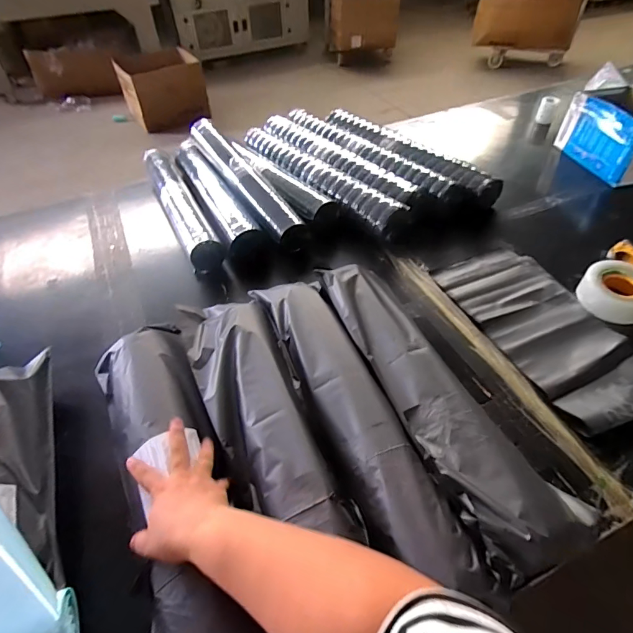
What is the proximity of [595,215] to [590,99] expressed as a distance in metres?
0.318

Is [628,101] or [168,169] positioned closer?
[168,169]

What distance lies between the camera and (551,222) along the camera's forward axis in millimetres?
1044

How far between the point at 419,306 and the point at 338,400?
322 millimetres

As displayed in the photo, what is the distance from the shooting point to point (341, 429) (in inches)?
20.75

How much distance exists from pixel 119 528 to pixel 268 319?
36.8 centimetres

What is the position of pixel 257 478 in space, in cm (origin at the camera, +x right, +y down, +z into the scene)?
(-7.4, 20.3, 50.3)

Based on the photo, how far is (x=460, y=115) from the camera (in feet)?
4.714

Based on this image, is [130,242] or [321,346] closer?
[321,346]

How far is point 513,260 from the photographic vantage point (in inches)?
34.79

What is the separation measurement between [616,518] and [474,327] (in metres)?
0.342

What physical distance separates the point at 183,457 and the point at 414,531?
27.9 cm

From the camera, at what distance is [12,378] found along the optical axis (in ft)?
1.932

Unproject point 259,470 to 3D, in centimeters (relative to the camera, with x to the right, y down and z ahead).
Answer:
(-7.2, 19.3, 50.4)

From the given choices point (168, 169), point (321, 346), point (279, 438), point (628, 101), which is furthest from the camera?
point (628, 101)

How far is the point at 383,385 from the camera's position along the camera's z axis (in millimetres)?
576

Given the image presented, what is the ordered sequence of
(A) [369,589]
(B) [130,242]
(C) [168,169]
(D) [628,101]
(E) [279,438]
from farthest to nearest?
(D) [628,101] → (C) [168,169] → (B) [130,242] → (E) [279,438] → (A) [369,589]

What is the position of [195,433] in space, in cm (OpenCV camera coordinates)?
(-16.4, 15.8, 54.4)

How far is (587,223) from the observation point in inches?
45.63

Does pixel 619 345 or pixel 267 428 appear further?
pixel 619 345

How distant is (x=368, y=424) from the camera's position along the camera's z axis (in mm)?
514

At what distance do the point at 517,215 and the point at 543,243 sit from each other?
10.0cm

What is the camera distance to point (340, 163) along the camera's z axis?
102.3cm
